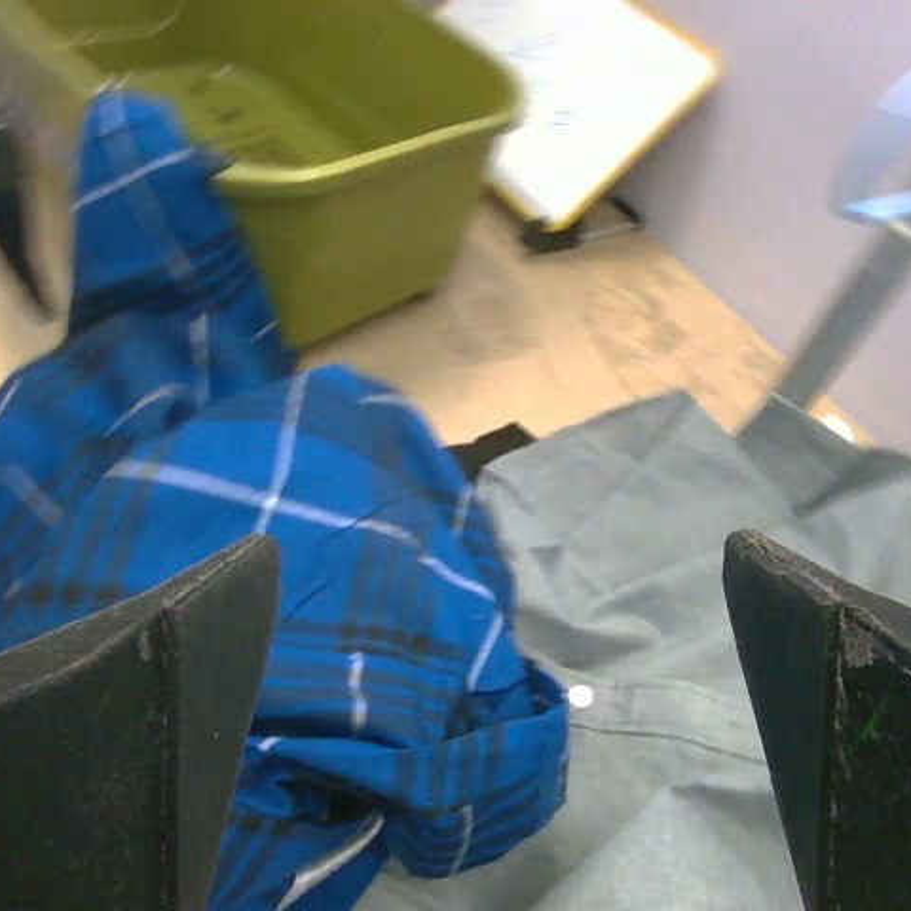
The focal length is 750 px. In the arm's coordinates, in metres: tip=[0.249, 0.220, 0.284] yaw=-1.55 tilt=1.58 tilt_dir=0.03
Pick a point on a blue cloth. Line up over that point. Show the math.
Blue cloth: pixel (166, 437)
Spot straight below the gripper: (410, 750)
Gap right in the picture: about -0.108 m
Gap up in the picture: about 0.115 m
Picture right, in the arm's axes = (cos(yaw), sin(yaw)) = (cos(-1.55), sin(-1.55)) = (0.021, -1.000)
Picture up, in the arm's axes = (-sin(yaw), cos(yaw)) = (1.000, 0.021)
Move = gap right * picture right + gap up * picture up = -0.108 * (0.021, -1.000) + 0.115 * (1.000, 0.021) = (0.113, 0.110) m
Goal = tip + move = (0.249, 0.220) + (0.113, 0.110) = (0.362, 0.330) m
Distance to move = sqrt(0.113^2 + 0.110^2) = 0.158 m
Already lined up (within 0.02 m)? 0.158 >= 0.02, so no
